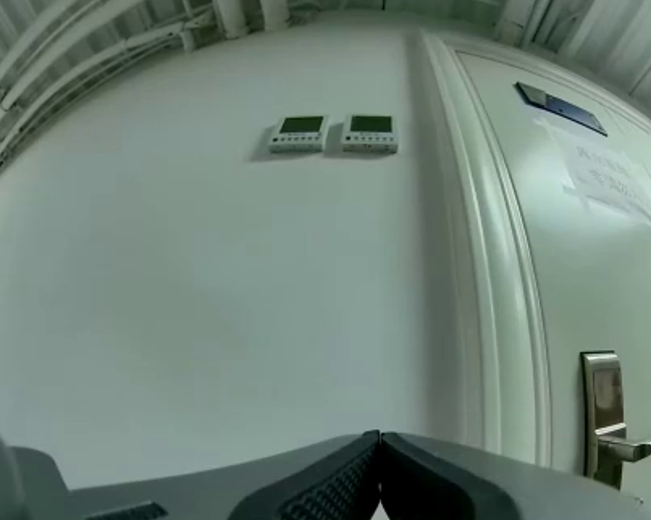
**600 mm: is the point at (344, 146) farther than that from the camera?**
no

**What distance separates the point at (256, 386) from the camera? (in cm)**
roughly 23.3 cm

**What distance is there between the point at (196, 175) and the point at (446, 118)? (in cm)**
roughly 41.9 cm

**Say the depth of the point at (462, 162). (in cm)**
roughly 30.5 cm

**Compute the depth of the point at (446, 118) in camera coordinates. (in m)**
roughly 0.360 m

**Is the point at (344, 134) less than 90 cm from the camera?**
yes

